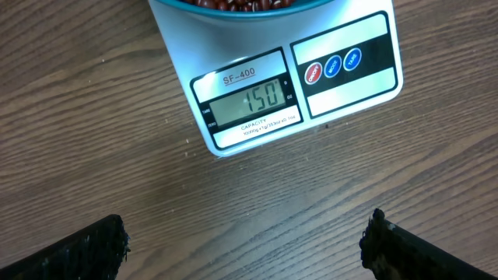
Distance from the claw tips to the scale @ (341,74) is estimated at 5 in.
